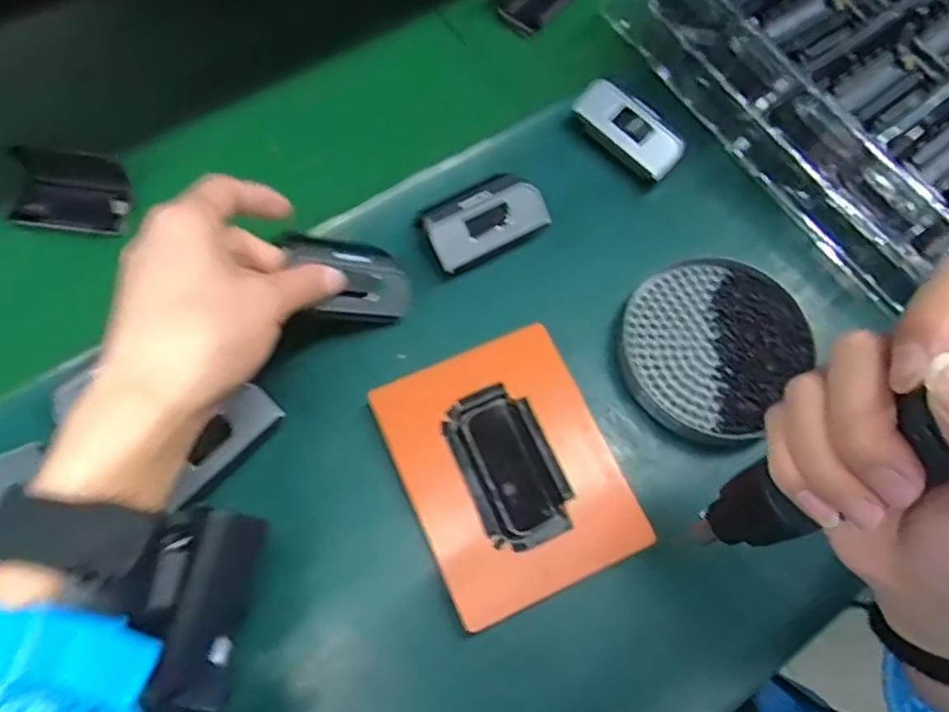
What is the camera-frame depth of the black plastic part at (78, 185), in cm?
41.6
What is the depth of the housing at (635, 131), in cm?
43.9
